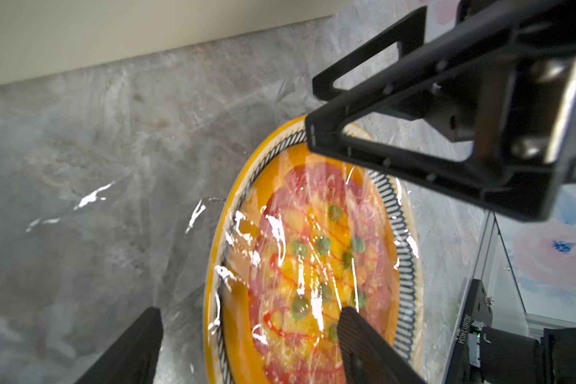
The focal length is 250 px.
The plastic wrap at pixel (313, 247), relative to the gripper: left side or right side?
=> For the plastic wrap at pixel (313, 247), it's right.
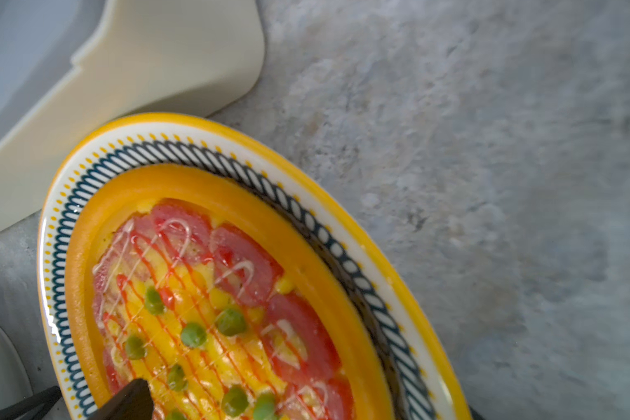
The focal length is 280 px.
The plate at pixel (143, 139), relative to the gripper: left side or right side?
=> For the plate at pixel (143, 139), it's left.
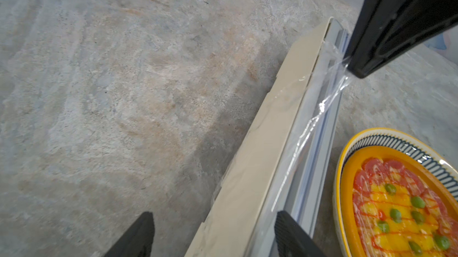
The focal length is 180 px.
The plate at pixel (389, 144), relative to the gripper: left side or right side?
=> For the plate at pixel (389, 144), it's right.
